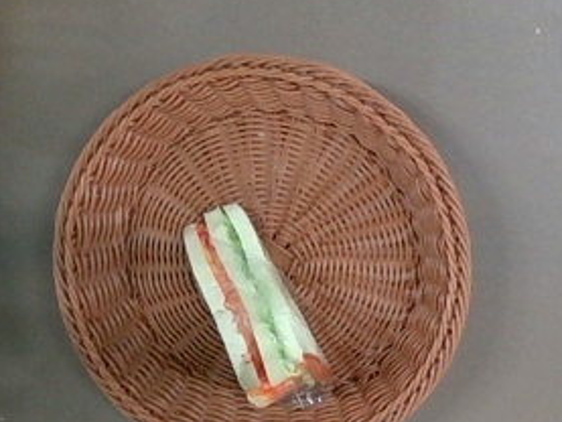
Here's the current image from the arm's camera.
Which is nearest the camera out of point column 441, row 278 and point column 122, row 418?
point column 441, row 278
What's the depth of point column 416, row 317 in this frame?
22.3 inches
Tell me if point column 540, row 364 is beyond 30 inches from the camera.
no
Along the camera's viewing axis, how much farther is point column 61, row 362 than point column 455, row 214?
4.9 inches
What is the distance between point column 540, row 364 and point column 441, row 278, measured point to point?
4.6 inches
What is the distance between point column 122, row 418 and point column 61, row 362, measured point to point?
2.6 inches
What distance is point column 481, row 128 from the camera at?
22.4 inches
